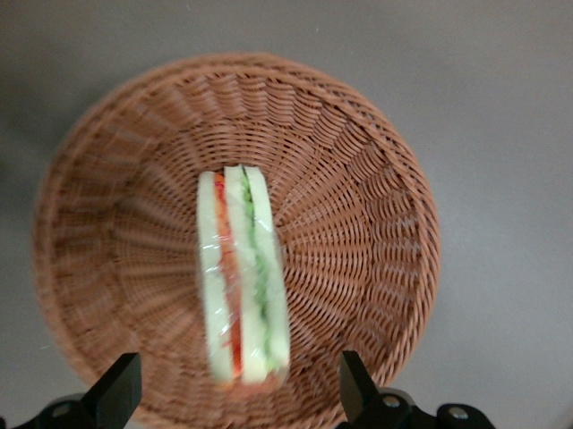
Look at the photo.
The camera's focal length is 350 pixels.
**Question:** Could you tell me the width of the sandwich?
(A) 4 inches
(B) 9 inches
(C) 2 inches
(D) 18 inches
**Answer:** (C) 2 inches

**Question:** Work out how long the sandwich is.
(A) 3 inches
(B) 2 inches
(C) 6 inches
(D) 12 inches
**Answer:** (C) 6 inches

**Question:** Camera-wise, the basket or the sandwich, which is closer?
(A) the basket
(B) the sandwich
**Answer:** (B) the sandwich

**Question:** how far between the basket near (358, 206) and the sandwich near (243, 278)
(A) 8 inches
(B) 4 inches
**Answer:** (B) 4 inches

